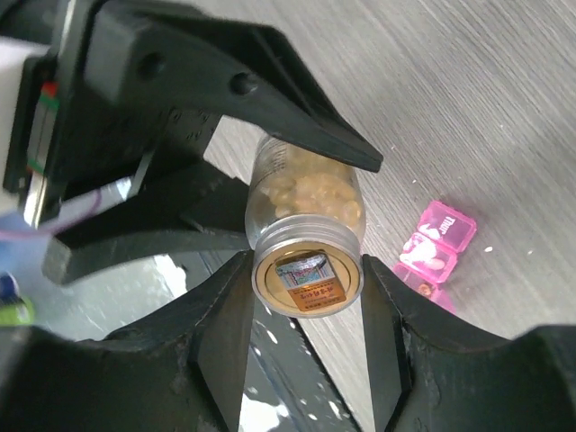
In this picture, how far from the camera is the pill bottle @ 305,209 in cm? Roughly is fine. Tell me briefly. 14 centimetres.
